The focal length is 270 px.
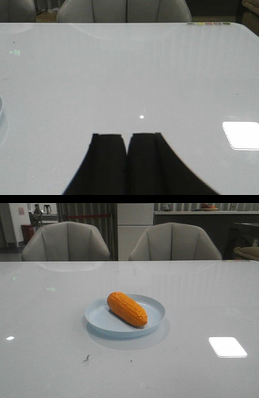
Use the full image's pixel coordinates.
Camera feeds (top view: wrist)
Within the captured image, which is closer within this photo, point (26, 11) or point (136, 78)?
point (136, 78)

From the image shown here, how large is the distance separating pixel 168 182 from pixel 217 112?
15.43 inches

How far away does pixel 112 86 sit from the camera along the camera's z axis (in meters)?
0.522

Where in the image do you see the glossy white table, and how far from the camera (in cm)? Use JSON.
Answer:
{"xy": [168, 75], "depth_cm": 56.4}

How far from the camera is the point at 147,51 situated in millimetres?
675

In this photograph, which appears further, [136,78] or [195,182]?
[136,78]

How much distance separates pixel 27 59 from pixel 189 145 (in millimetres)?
429

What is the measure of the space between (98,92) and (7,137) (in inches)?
6.85

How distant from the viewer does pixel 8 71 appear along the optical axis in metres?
0.570

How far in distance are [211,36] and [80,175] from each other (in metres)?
0.763

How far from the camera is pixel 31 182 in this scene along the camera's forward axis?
1.060ft

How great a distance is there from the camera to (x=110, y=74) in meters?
0.565

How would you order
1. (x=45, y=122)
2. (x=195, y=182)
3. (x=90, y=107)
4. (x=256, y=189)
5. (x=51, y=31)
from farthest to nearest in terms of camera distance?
(x=51, y=31) → (x=90, y=107) → (x=45, y=122) → (x=256, y=189) → (x=195, y=182)

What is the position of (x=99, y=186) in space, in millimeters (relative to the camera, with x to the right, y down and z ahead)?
(-9, 26, 83)

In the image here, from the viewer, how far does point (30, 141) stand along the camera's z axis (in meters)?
0.385

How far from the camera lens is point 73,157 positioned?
0.359 meters

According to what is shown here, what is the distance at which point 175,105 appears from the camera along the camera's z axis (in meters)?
0.466

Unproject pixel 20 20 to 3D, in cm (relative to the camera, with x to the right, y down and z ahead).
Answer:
(-43.4, -30.3, 105.8)
